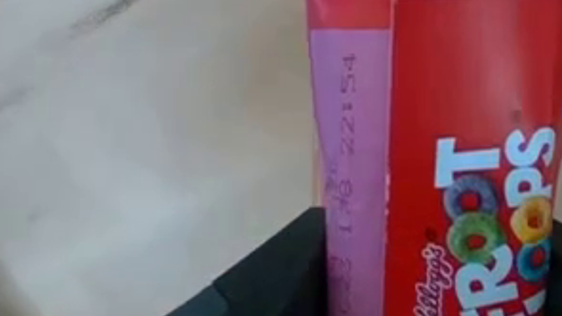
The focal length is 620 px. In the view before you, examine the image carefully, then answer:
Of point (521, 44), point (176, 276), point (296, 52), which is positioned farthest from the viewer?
point (176, 276)

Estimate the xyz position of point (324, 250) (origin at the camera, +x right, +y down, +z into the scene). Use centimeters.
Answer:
(0.7, 1.3, 8.9)

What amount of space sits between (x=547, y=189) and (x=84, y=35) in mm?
165

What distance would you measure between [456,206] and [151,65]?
14.9 cm

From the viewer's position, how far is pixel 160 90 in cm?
20.7

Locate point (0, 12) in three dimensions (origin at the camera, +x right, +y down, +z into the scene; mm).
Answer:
(-86, -46, 204)

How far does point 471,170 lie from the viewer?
0.074 metres

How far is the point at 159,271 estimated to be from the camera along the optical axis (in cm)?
22.3

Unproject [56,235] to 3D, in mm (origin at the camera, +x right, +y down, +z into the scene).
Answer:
(-74, 26, 222)

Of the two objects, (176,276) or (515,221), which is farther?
(176,276)

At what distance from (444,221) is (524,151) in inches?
0.53

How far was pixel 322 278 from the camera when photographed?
0.088 metres

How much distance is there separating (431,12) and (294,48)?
13.2cm

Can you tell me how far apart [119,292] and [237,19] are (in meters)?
0.103

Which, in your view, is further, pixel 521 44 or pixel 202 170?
pixel 202 170

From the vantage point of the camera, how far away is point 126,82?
0.680 ft

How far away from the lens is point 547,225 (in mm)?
78

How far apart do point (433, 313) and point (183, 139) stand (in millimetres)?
145

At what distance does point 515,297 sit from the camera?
0.257 feet

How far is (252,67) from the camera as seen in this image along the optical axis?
20.3 cm

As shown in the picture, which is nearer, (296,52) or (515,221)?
(515,221)

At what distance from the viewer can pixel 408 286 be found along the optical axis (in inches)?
3.07

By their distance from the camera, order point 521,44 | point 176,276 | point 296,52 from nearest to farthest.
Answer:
point 521,44
point 296,52
point 176,276
